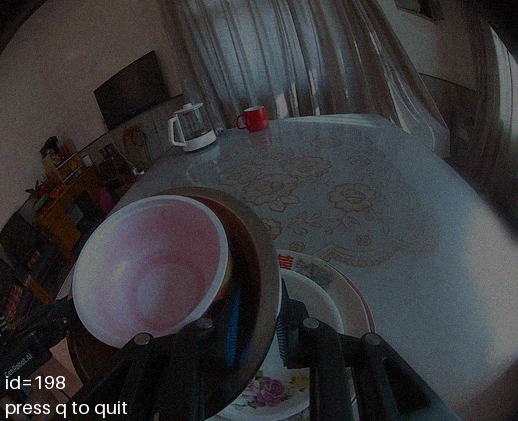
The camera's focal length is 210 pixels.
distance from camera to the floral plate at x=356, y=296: 15.9 cm.
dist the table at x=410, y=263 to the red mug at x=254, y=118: 68.4 cm.
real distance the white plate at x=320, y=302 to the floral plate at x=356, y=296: 3.4 cm.
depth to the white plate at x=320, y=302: 16.5 cm.
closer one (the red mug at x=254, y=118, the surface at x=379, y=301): The surface at x=379, y=301.
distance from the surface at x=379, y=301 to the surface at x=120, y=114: 269.8 cm.
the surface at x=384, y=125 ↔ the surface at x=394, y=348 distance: 73.4 cm.
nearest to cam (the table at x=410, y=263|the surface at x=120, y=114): The table at x=410, y=263.
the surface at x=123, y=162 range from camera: 214.0 cm.
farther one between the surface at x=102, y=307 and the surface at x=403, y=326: The surface at x=403, y=326.
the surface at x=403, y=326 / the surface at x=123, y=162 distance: 283.7 cm.
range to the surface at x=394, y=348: 13.6 cm.
